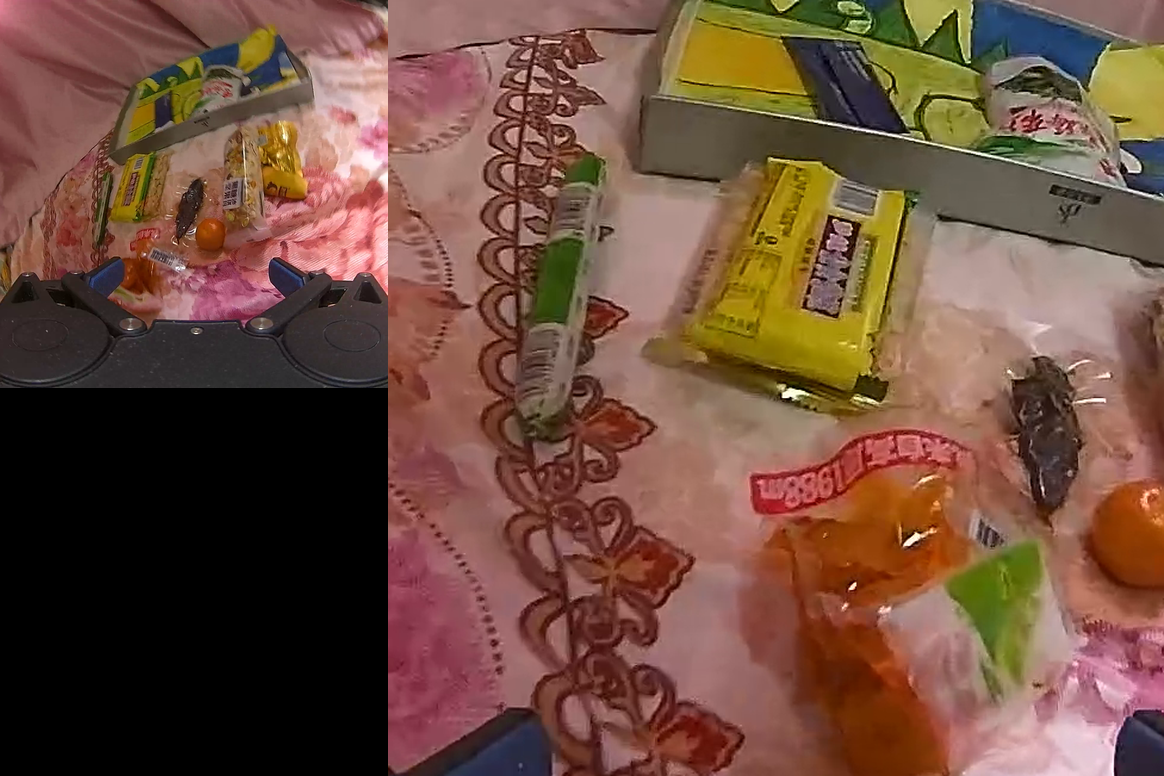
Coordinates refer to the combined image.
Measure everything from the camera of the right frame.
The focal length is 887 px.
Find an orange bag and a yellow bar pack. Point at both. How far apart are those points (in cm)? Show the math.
Orange bag: at (901, 629), depth ≈ 17.2 cm
Yellow bar pack: at (803, 278), depth ≈ 27.0 cm
Difference across the image ≈ 9.8 cm
Depth difference = 27.0 − 17.2 = 9.8 cm
Distance = √(difference across the image² + depth difference²) = √(9.8² + 9.8²) = 13.9 cm
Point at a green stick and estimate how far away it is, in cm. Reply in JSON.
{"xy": [562, 295], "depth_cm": 26.6}
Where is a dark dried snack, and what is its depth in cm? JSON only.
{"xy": [1047, 428], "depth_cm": 29.0}
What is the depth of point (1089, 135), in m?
0.406
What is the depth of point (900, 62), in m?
0.470
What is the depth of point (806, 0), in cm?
48.6
